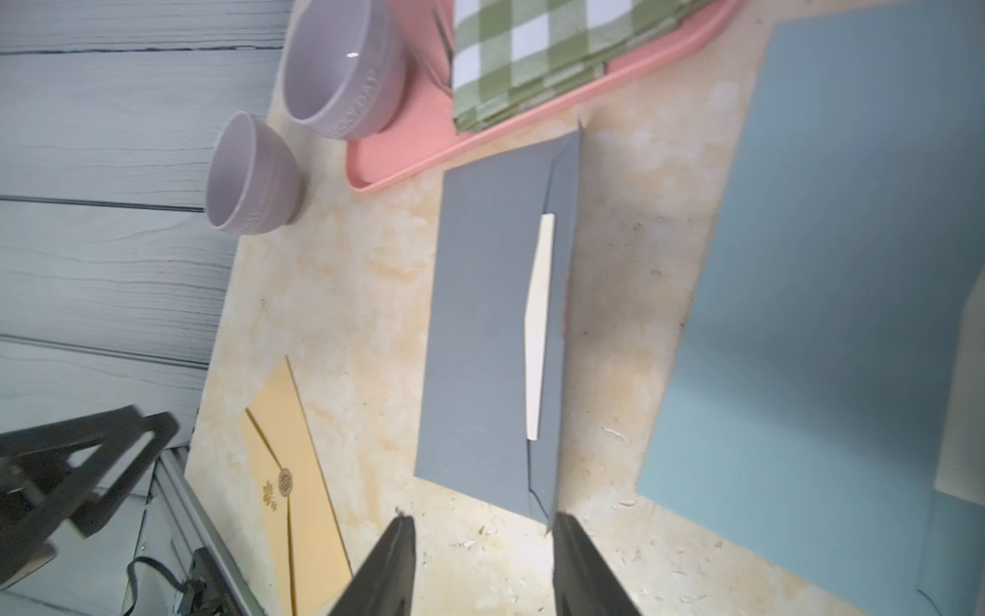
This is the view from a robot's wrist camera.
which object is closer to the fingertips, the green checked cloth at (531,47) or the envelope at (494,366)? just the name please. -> The envelope.
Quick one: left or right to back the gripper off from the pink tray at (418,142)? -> Right.
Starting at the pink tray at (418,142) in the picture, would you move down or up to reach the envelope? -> Down.
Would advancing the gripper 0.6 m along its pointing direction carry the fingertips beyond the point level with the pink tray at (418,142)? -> Yes.
